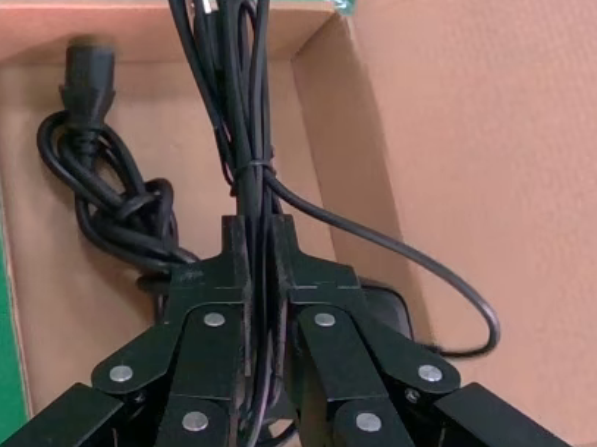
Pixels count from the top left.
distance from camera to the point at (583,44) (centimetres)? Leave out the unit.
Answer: 29.8
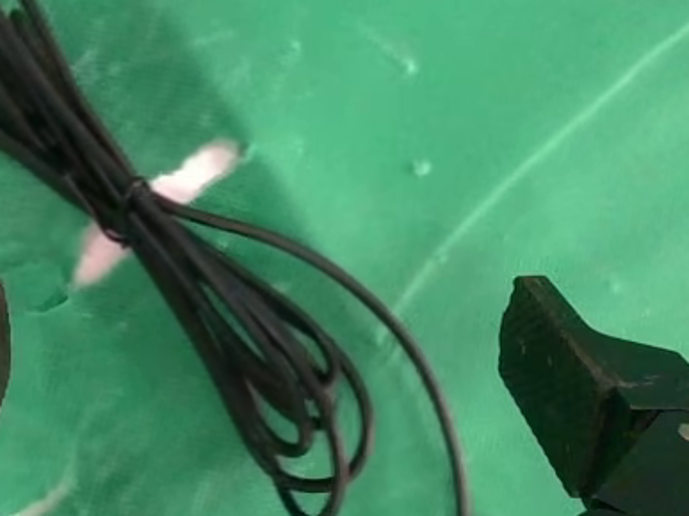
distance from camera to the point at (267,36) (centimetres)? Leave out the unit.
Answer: 18.9
